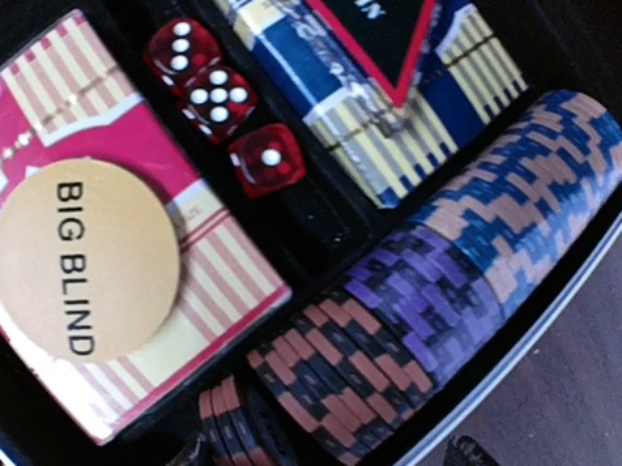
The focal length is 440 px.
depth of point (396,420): 9.6 cm
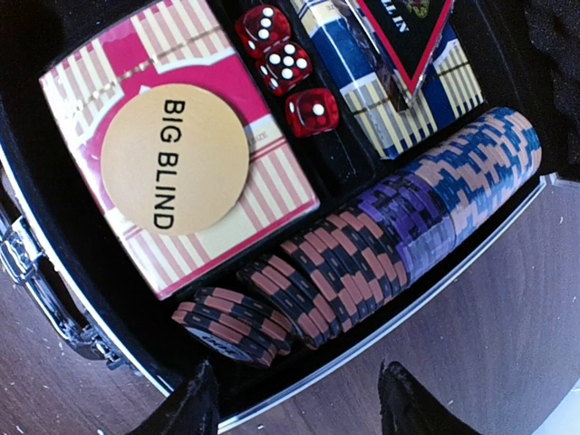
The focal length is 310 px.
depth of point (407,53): 9.3 cm
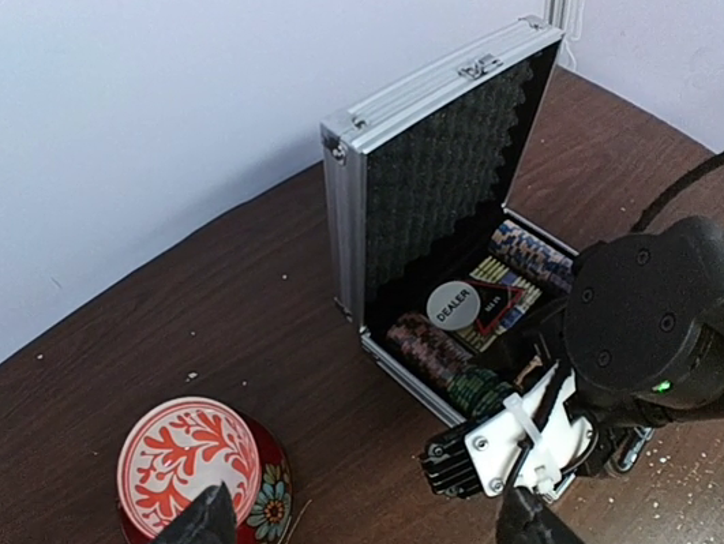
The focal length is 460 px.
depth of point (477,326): 37.6 cm
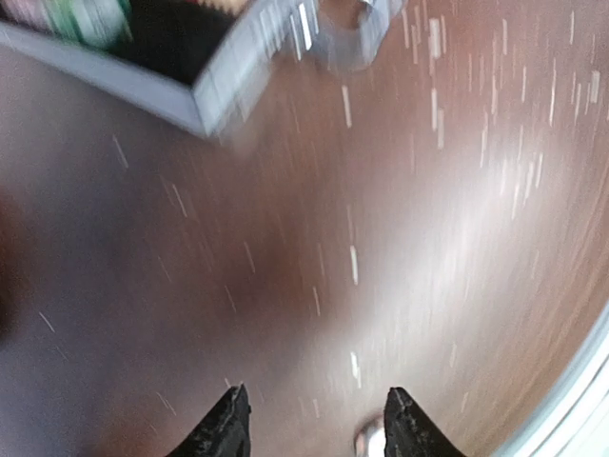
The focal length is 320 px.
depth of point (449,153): 13.8 cm
